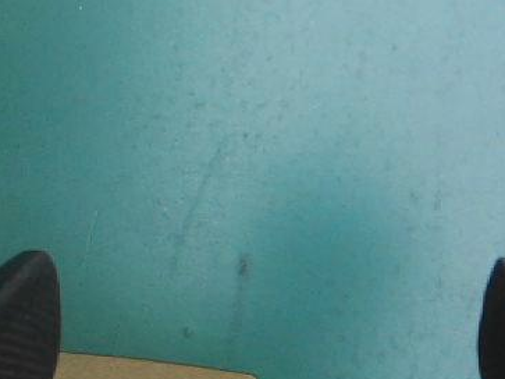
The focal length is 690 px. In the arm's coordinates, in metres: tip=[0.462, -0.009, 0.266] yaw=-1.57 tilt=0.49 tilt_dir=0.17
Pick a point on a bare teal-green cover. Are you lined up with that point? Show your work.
Bare teal-green cover: pixel (306, 29)
Where the gripper would land: (301, 245)
Error right in the image ≈ 0.001 m
Error up in the image ≈ 0.098 m
Image right, in the arm's axes = (cos(yaw), sin(yaw)) = (cos(-1.57), sin(-1.57)) = (0.001, -1.000)
Image up, in the arm's axes = (-sin(yaw), cos(yaw)) = (1.000, 0.001)
Move = error right × image right + error up × image up = 0.001 × (0.001, -1.000) + 0.098 × (1.000, 0.001) = (0.098, -0.001) m
New position = tip + move = (0.462, -0.009) + (0.098, -0.001) = (0.560, -0.010) m
Distance to move = √(0.098² + (-0.001)²) = 0.098 m
Lined up (within 0.02 m)? 0.098 ≥ 0.02, so no
